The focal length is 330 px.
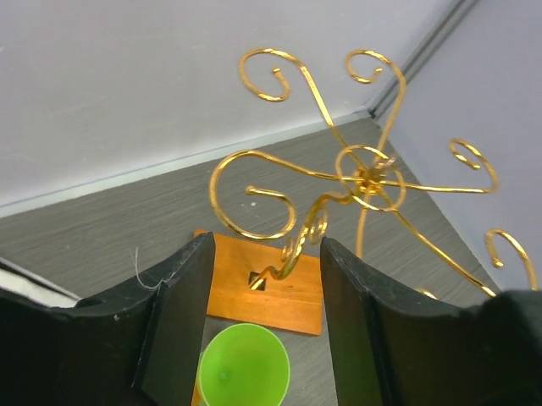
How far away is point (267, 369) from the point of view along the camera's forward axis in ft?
1.11

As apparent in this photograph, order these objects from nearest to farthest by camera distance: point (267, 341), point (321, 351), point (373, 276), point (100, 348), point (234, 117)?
point (100, 348) < point (373, 276) < point (267, 341) < point (321, 351) < point (234, 117)

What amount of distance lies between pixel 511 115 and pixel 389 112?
0.855ft

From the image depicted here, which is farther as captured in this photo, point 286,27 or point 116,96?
point 286,27

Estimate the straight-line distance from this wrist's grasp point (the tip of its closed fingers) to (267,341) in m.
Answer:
0.21

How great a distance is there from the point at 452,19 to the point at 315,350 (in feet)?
2.10

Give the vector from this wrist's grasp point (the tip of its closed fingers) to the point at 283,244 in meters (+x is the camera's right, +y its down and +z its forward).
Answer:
(0.022, 0.048, 0.397)

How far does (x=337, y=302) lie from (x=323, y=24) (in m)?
0.48

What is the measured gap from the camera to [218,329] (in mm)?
460

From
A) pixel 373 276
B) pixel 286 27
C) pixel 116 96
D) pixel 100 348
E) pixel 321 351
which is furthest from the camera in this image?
pixel 321 351

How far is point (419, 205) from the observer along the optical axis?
27.70 inches

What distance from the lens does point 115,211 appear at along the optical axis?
0.49 metres

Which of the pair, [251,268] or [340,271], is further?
[251,268]

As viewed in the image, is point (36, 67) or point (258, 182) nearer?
point (36, 67)

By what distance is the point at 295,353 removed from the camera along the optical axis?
47.7cm

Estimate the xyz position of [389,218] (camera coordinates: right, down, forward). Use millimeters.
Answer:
(234, 28, 658)

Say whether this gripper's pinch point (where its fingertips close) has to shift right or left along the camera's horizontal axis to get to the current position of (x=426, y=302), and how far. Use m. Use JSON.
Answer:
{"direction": "right", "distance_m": 0.038}

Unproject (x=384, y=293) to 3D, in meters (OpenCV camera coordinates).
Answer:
(0.028, 0.022, 0.083)

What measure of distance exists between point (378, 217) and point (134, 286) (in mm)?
615

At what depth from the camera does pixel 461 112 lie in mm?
677

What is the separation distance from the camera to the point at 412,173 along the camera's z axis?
757 millimetres

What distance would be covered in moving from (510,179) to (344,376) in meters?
0.71

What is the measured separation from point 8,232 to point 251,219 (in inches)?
13.34

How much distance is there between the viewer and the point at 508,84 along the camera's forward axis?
0.59m

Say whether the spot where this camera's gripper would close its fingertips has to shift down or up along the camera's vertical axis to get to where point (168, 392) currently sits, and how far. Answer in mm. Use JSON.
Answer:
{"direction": "down", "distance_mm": 33}

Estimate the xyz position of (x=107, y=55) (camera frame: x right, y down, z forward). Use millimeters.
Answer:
(-177, -161, 354)

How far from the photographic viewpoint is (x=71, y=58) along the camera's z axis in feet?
1.11
